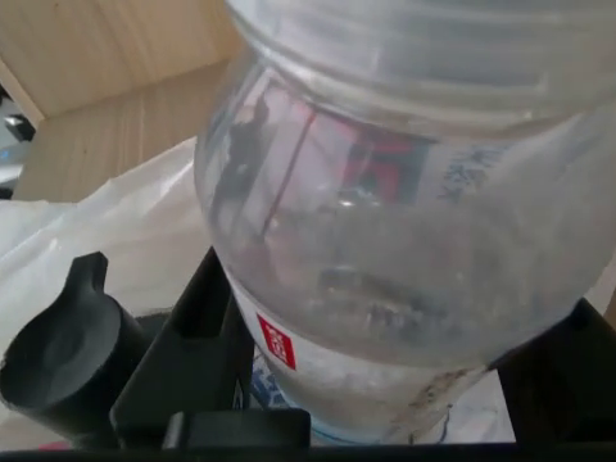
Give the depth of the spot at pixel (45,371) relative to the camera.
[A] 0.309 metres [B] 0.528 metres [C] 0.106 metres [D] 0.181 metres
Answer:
[C]
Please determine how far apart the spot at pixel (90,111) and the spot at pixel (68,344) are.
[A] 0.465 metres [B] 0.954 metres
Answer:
[A]
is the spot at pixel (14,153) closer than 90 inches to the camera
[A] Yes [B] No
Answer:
[A]
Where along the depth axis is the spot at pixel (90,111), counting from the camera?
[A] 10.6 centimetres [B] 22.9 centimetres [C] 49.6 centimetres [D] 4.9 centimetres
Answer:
[C]
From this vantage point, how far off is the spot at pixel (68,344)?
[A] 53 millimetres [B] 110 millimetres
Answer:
[B]
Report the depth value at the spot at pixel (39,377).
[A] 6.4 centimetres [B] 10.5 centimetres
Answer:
[B]
